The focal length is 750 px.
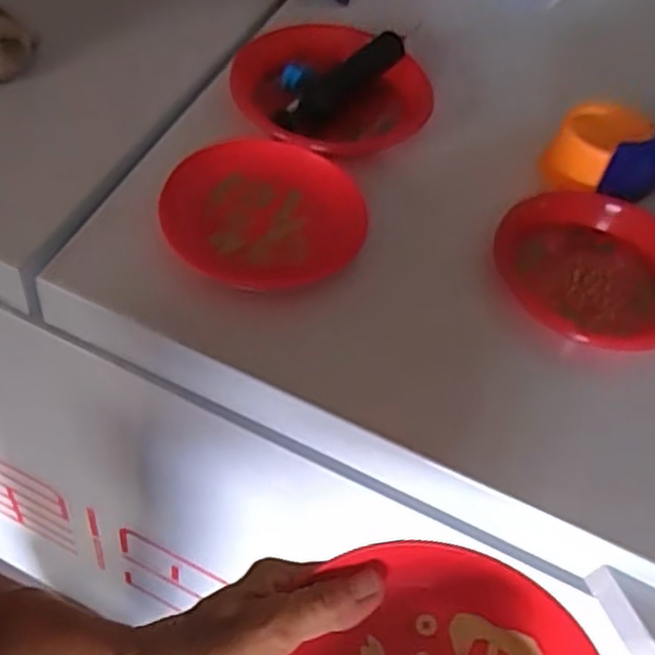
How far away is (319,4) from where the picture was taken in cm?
77.9

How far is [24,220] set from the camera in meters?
0.54

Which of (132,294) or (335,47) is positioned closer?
(132,294)

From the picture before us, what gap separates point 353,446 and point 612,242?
0.868ft

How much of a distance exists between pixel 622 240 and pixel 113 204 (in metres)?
0.38

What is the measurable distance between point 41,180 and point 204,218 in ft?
0.45

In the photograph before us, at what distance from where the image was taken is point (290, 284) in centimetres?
51.2

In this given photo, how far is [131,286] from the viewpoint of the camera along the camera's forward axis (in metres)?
0.49

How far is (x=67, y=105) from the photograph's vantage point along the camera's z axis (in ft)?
2.02

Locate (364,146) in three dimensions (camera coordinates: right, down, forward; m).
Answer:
(0.025, -0.140, 0.617)

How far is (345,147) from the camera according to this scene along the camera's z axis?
0.61 m

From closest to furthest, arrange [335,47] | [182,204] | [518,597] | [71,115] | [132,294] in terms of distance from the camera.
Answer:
[518,597] → [132,294] → [182,204] → [71,115] → [335,47]

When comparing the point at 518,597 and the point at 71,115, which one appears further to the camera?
the point at 71,115

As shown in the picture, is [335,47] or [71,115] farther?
[335,47]

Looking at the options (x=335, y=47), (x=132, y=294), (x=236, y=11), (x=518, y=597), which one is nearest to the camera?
(x=518, y=597)

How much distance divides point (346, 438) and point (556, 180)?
0.29 metres

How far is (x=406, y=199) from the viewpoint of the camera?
0.62 m

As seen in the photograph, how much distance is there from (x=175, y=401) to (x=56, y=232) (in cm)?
15.1

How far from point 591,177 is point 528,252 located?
0.08m

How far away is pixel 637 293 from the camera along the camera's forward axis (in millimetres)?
574

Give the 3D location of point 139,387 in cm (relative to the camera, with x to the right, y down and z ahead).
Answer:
(-14.1, 4.6, 54.6)

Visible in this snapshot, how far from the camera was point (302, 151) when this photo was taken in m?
0.60

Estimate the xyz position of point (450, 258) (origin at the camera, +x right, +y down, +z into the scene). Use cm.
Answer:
(8.9, -4.9, 58.6)
